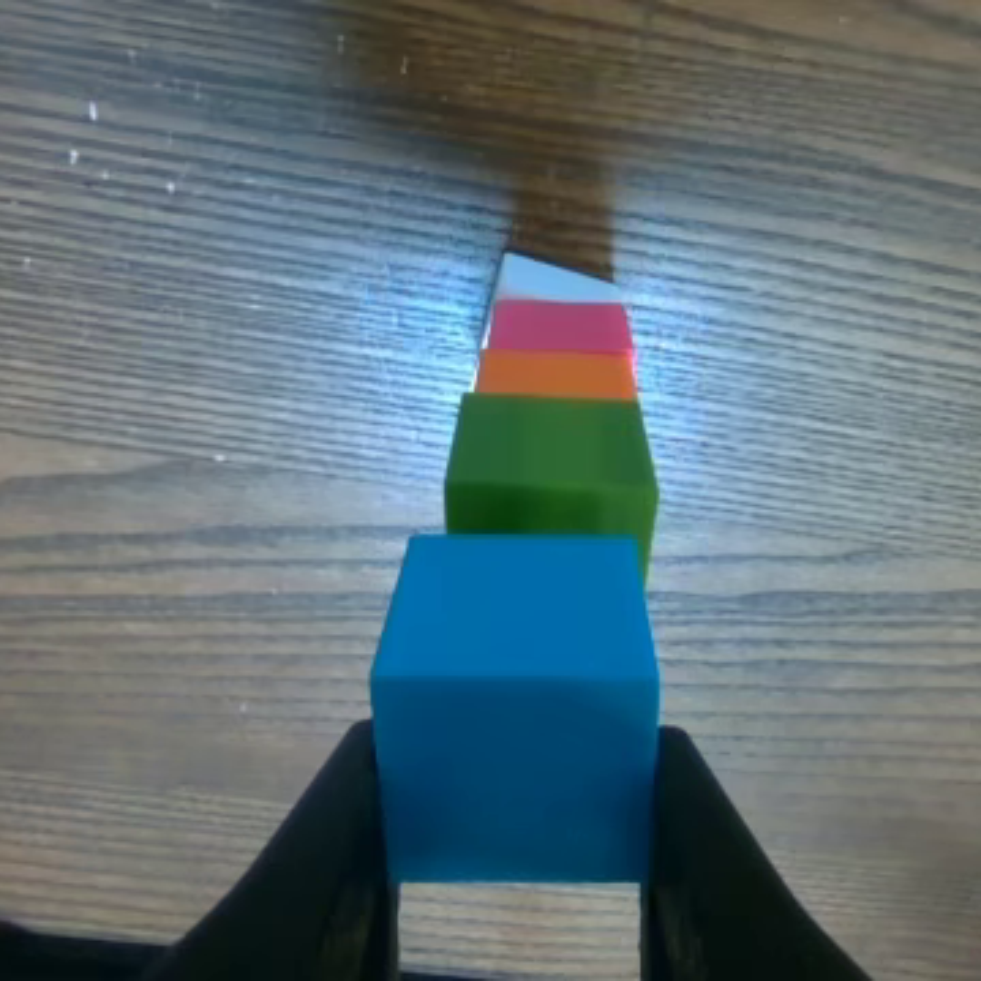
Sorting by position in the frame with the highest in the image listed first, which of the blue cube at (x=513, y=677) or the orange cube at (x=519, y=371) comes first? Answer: the orange cube
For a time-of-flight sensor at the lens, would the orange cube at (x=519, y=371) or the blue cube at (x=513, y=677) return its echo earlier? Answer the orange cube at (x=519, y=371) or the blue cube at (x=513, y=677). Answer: the blue cube
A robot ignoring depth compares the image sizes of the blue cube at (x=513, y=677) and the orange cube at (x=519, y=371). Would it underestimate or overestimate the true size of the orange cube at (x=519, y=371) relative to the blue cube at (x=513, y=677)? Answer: underestimate
